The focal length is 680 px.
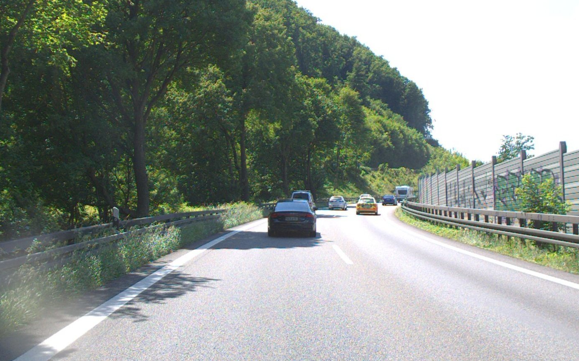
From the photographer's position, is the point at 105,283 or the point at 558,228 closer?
the point at 105,283

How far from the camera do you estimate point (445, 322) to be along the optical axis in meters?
8.53

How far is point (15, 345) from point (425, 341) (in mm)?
4318

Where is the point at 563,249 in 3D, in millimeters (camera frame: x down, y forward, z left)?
(1719, 17647, -7117)

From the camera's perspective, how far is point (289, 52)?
2232 inches

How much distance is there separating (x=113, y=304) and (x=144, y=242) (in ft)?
19.1

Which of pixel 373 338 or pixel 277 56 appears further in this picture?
pixel 277 56

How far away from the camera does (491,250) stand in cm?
2129

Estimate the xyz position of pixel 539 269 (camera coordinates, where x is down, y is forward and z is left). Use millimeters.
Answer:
(1967, 15740, -5783)

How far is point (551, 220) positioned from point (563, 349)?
39.9ft

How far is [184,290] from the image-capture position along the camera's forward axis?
11.1 meters

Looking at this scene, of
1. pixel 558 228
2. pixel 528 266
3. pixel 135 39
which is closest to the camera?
pixel 528 266

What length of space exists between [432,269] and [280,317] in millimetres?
7507

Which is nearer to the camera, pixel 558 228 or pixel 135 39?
pixel 558 228

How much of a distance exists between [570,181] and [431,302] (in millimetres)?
12977

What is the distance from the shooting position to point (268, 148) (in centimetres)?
7784

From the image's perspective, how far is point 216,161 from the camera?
55137 mm

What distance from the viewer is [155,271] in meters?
13.7

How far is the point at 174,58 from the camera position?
34.1 metres

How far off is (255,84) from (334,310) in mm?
44840

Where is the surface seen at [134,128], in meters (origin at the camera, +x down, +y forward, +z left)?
(-2.17, 29.60, 6.77)

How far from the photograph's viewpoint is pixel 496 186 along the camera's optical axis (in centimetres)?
2966

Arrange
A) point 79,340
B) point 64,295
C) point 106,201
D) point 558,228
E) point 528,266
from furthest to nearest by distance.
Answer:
point 106,201, point 558,228, point 528,266, point 64,295, point 79,340
